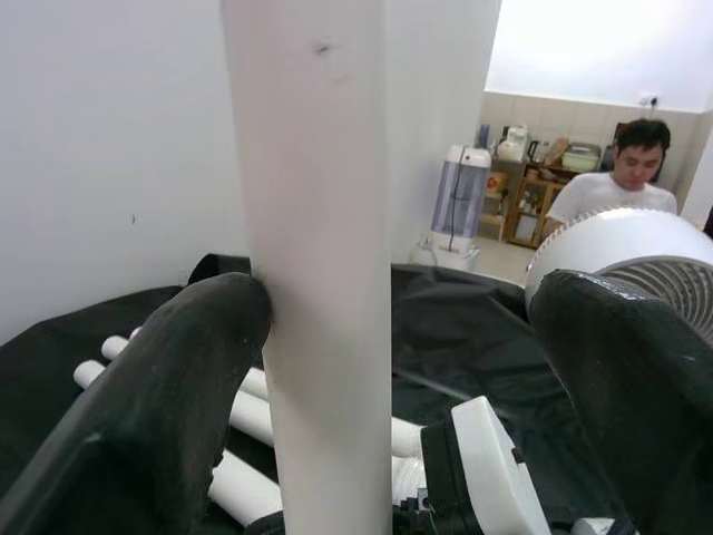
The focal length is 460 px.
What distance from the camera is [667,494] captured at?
61 millimetres

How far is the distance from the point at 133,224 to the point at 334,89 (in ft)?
2.062

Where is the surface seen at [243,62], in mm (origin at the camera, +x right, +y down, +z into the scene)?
(-22, -38, 83)

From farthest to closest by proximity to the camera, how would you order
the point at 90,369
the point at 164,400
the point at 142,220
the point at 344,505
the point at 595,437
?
the point at 142,220, the point at 90,369, the point at 344,505, the point at 595,437, the point at 164,400

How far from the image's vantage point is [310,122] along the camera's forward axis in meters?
0.083

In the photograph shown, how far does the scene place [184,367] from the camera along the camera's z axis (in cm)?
6.3

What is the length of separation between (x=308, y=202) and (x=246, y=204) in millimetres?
15

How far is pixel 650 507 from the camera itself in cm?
6.4

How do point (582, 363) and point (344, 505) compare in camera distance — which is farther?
point (344, 505)

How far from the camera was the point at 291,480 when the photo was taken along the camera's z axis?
0.362ft

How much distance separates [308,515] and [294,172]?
0.084 metres

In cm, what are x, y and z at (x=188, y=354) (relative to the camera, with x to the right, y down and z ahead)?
(-2.5, 1.3, 6.5)

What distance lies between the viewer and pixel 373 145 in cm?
8.9

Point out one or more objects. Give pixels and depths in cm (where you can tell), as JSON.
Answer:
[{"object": "leg", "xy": [318, 278], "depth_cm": 9.2}, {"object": "white fan", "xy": [624, 240]}, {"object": "person", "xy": [618, 166]}]

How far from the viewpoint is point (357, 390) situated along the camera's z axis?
10.1 cm

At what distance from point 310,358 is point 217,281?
26 millimetres

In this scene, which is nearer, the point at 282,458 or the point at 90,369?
the point at 282,458

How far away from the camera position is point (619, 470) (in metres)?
0.070
